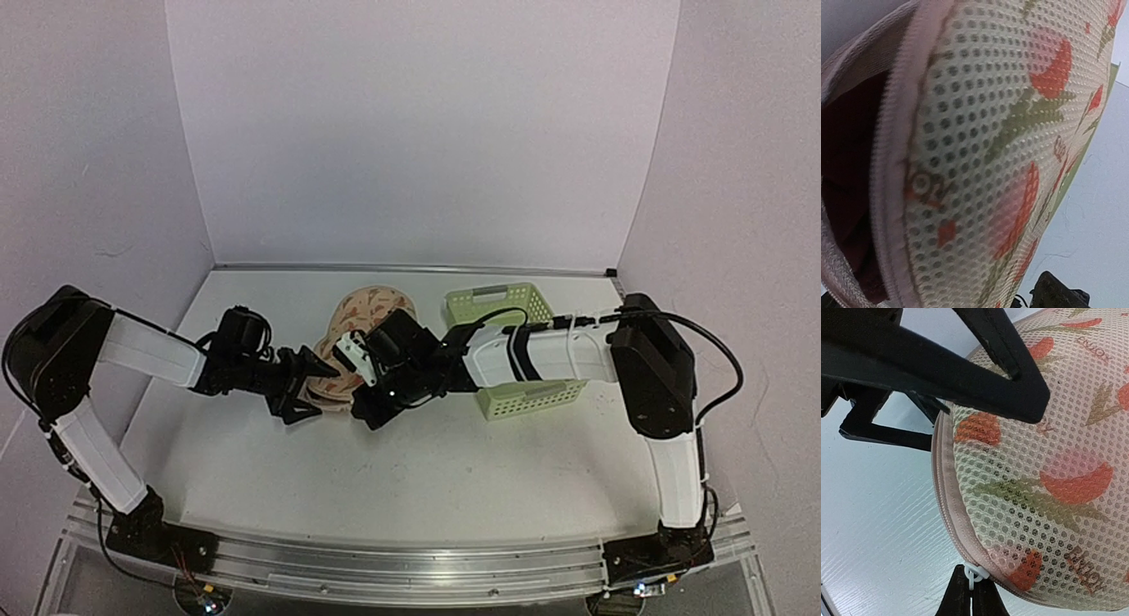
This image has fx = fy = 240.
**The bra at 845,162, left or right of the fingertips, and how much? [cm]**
It's 2.5 centimetres to the left.

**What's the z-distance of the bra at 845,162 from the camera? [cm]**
About 5.5 centimetres.

